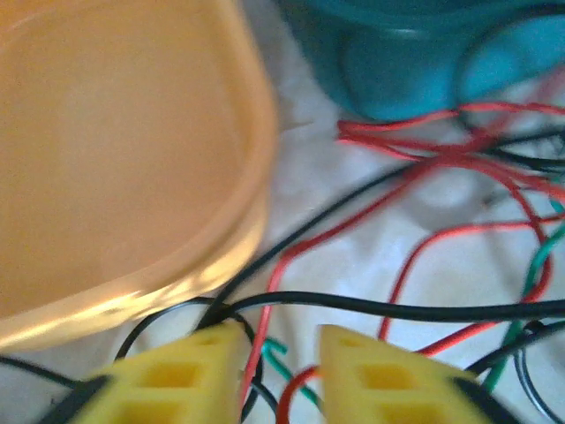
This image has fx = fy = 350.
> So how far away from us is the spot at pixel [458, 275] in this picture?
Roughly 5.5 in.
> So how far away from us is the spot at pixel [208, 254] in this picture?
Roughly 3.5 in.
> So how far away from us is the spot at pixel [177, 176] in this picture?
Roughly 6.8 in.
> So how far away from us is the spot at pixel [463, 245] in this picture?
Roughly 5.6 in.
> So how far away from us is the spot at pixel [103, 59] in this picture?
Roughly 8.2 in.
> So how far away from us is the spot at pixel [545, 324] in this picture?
Roughly 4.8 in.
